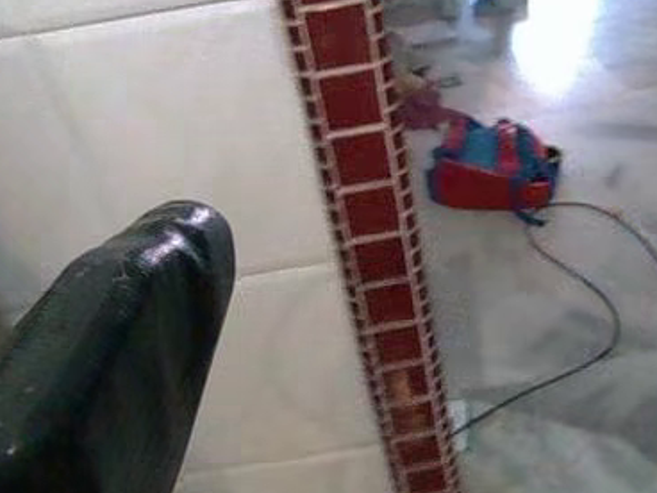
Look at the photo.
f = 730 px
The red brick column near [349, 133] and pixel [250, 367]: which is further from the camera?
pixel [250, 367]
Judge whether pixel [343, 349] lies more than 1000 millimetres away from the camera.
no
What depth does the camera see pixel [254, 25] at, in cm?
53.7 centimetres
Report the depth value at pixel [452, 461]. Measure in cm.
80.2 centimetres
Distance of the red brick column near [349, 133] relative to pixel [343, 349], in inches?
9.1 inches
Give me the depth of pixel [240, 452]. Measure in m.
0.791 metres
